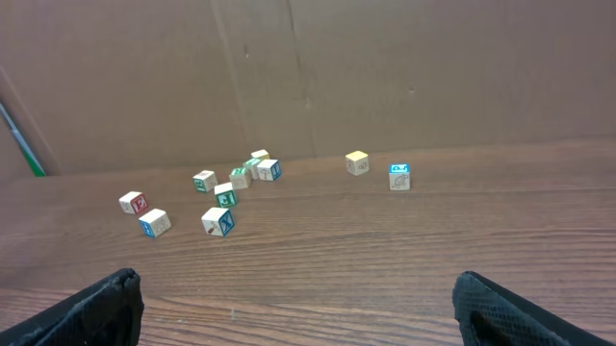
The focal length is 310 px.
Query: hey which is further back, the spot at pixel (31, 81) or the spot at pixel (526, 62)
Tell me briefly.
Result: Probably the spot at pixel (31, 81).
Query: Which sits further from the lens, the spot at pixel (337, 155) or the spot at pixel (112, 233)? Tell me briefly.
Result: Looks like the spot at pixel (337, 155).
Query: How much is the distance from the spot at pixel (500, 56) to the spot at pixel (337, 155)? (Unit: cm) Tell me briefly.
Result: Approximately 33.0 cm.
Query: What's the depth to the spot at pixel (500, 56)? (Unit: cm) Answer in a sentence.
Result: Its depth is about 50.5 cm.
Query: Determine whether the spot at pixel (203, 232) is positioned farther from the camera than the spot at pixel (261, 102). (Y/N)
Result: N.
